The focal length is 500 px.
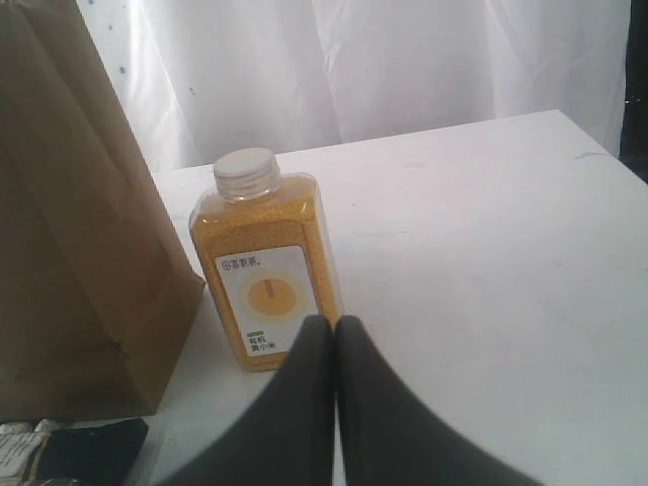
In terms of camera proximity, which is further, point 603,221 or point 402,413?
point 603,221

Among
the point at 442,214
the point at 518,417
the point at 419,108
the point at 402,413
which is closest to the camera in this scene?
the point at 402,413

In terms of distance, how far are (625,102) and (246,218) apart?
0.76 m

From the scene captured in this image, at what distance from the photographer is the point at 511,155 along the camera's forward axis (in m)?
0.62

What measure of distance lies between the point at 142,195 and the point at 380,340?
8.44 inches

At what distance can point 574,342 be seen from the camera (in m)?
0.35

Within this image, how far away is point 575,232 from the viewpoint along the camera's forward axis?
45.8 cm

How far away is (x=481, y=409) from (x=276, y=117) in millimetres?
621

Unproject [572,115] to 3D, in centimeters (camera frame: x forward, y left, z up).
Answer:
(82.6, -40.9, 17.2)

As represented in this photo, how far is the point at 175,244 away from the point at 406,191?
270 mm

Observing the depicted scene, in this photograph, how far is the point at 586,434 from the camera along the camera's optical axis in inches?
11.26

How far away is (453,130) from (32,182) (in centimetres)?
57.0

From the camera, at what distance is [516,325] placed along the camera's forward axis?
0.37 m

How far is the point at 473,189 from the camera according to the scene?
0.56 m

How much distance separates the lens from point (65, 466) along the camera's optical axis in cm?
31.0

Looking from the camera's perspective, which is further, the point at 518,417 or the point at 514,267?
the point at 514,267

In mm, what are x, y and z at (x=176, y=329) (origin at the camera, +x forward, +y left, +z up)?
(418, 122, -91)

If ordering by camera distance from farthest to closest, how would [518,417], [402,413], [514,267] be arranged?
[514,267], [518,417], [402,413]

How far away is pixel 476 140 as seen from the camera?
2.217 feet

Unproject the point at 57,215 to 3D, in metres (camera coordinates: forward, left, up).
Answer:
(0.304, 0.160, 0.003)

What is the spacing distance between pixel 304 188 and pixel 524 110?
61.5 centimetres

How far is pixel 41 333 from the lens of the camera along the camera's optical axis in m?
0.33

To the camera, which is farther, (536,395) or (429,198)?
(429,198)
